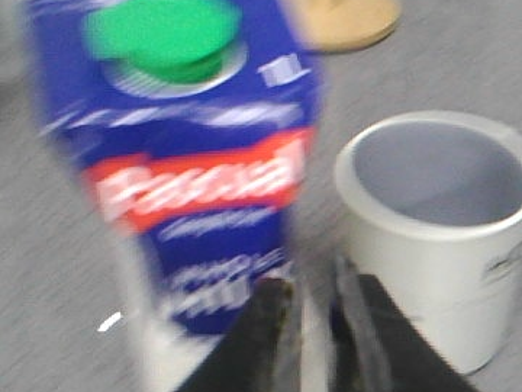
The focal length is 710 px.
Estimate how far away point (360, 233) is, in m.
0.278
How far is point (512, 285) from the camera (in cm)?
30.3
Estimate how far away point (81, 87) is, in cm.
17.6
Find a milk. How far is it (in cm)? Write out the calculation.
Pixel: (190, 153)
Edge pixels: (88, 186), (319, 97)
Size in the image = √((319 − 88)² + (186 − 97)²) = 248 px
Actual size ≈ 6.2 cm
Distance = focal length × actual size / size in the image = 710 × 6.2 / 248 = 17.8 cm
